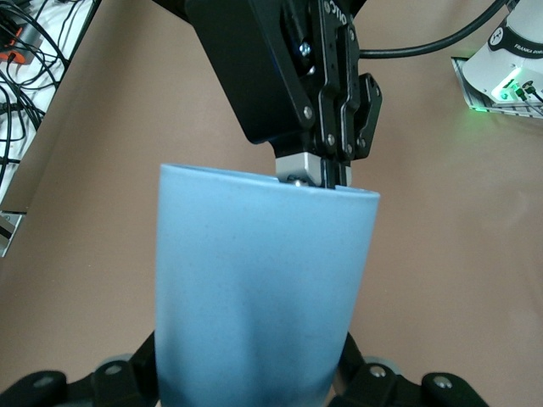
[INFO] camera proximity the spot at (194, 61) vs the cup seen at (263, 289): The cup seen at (263, 289).
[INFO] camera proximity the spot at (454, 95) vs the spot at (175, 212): The spot at (175, 212).
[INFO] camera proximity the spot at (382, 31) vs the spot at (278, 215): The spot at (278, 215).
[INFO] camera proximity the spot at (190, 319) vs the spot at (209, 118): The spot at (190, 319).
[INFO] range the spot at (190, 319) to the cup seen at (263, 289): 0.9 inches.
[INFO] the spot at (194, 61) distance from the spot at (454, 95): 24.7 inches.
